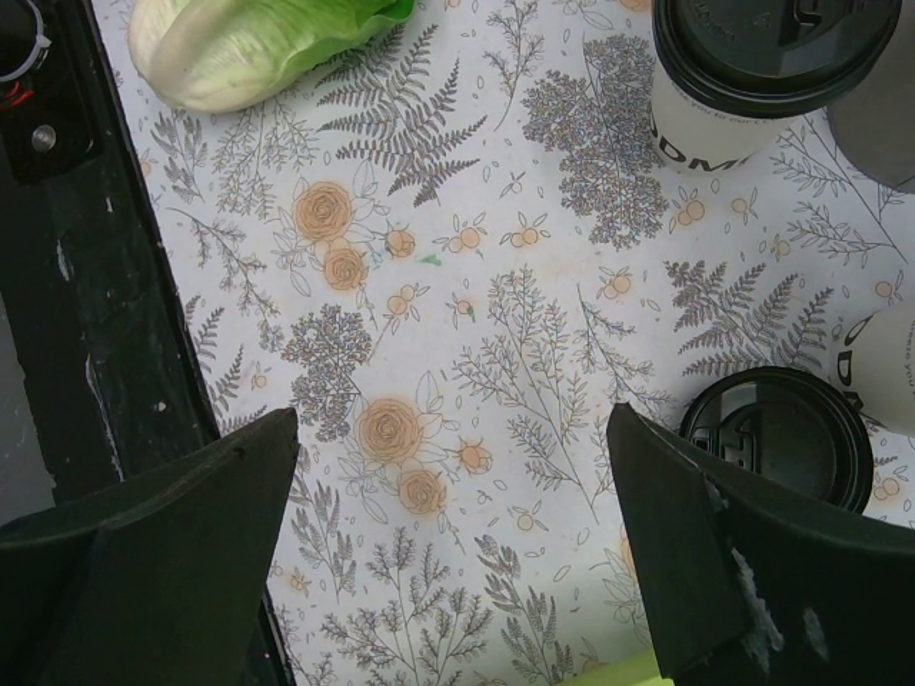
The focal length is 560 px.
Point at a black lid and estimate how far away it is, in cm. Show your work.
Position in the image: (777, 422)
Edges: (705, 390), (872, 462)
Apparent size = √((872 - 705)² + (462 - 390)²) = 182 px
Real size ≈ 8.6 cm
Distance from the camera = focal length × real size / apparent size = 560 × 8.6 / 182 = 26.5 cm
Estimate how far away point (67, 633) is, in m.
0.06
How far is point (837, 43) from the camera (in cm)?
20.3
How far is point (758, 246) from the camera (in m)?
0.32
